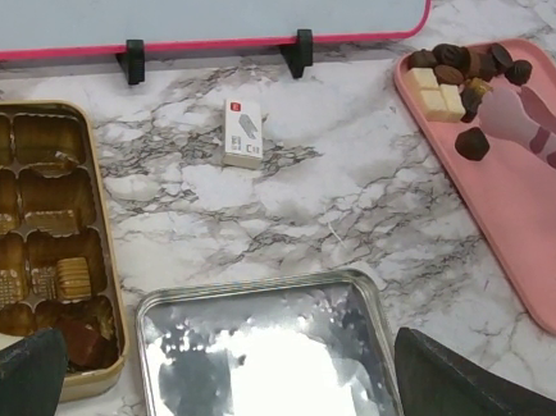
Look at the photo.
Q: Is the end effector positioned to the right of the chocolate at [470, 142]? Reply YES or NO.
A: NO
Q: would the gripper's fingertips end up beyond the chocolate at [470, 142] after going 690 mm forward? Reply YES or NO.
A: YES
